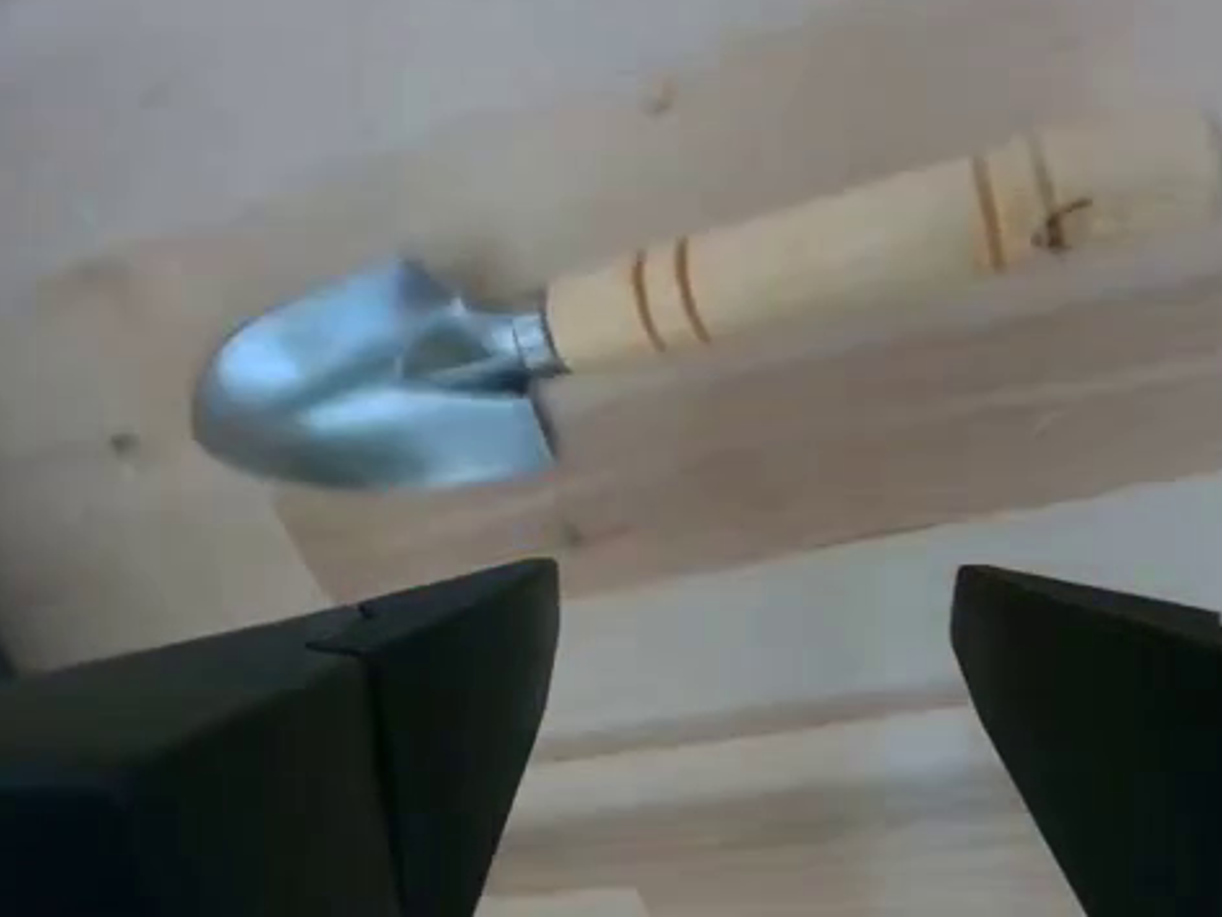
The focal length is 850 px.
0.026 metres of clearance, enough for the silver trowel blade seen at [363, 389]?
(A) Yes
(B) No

B

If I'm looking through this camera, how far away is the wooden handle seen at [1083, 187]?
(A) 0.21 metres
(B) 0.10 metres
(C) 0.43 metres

B

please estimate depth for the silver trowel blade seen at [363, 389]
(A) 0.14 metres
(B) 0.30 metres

A

